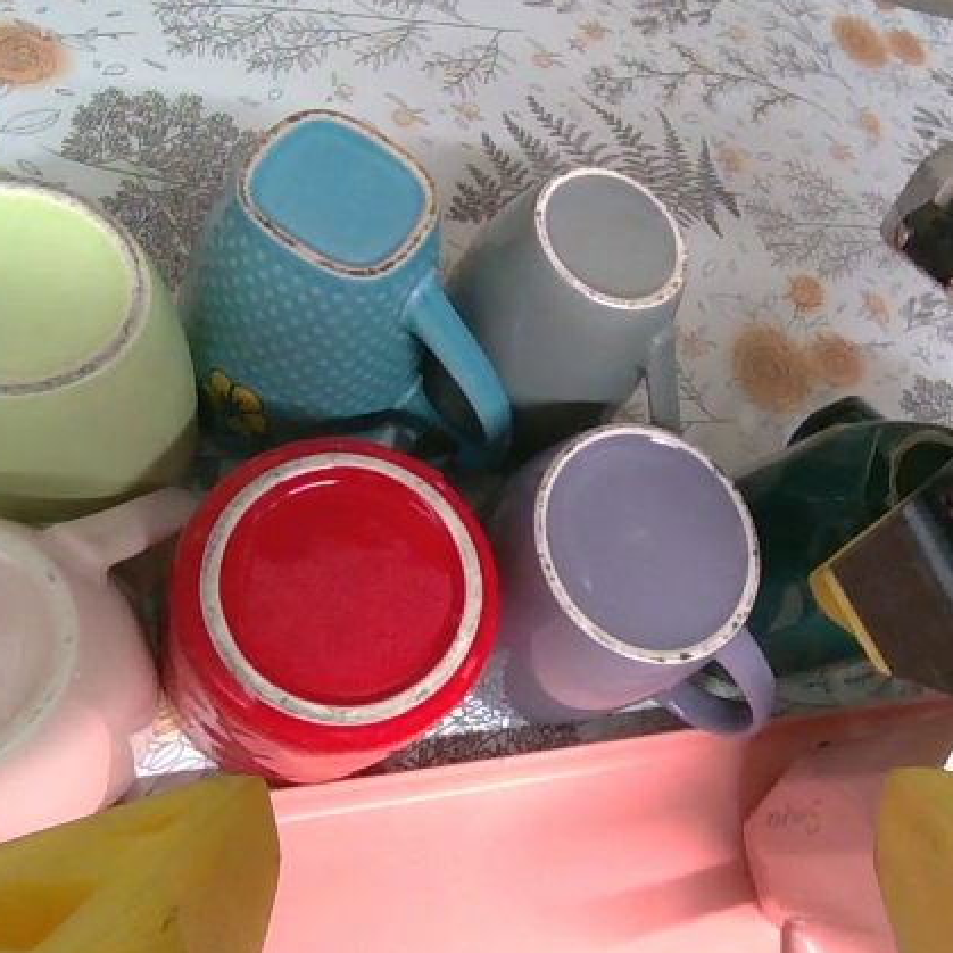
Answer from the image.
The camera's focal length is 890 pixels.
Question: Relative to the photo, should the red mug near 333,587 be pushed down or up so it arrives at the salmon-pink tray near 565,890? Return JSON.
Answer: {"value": "down"}

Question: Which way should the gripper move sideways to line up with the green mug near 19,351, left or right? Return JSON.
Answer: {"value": "left"}

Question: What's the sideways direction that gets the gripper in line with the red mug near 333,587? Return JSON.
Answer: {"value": "left"}

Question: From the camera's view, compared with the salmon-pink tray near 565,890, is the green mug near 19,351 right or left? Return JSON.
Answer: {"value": "left"}

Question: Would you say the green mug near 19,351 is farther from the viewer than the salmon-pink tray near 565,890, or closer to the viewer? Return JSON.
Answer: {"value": "closer"}

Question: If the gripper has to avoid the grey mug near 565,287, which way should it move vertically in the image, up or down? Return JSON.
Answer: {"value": "down"}

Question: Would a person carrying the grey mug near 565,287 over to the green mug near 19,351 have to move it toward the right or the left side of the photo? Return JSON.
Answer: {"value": "left"}

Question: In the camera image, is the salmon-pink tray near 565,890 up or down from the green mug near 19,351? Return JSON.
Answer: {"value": "down"}

